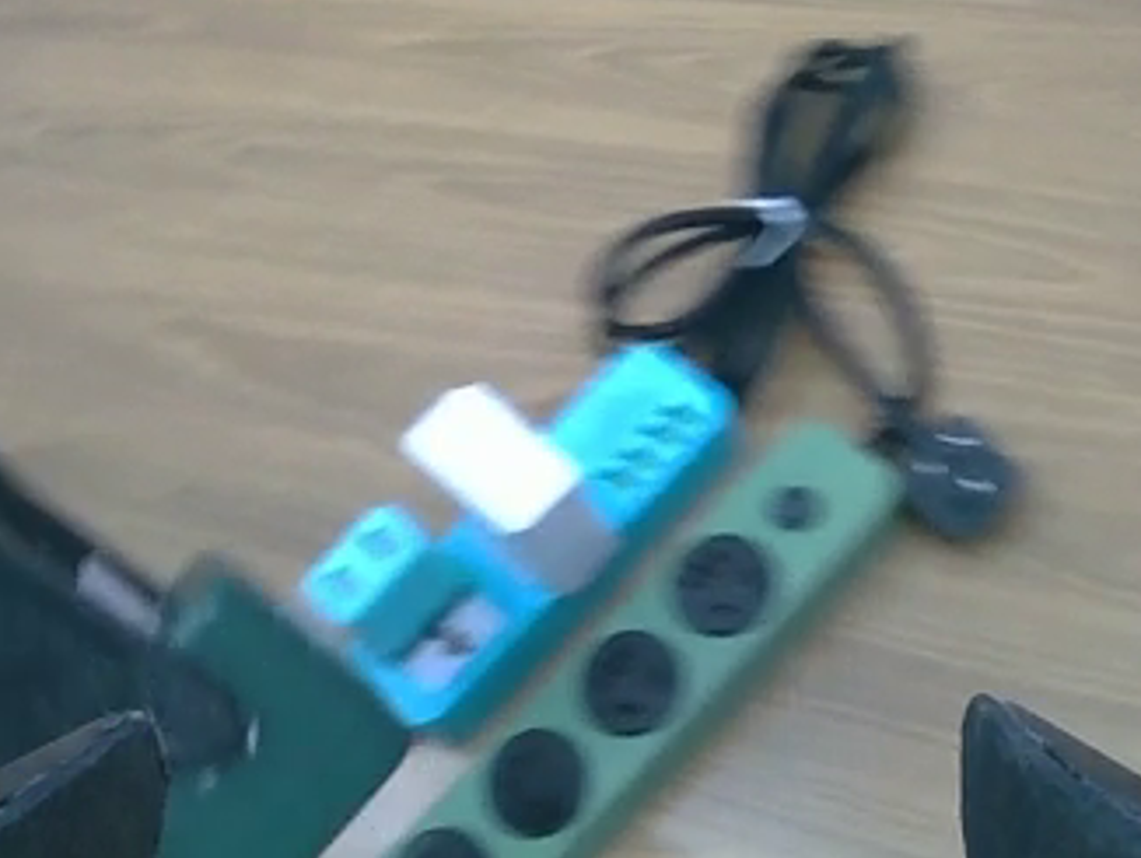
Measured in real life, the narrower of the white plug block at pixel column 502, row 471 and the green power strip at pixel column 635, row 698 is the white plug block.
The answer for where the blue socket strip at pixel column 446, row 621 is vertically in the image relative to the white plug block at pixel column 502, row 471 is down.
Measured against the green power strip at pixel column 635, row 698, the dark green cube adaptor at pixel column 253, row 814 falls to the left in the image.
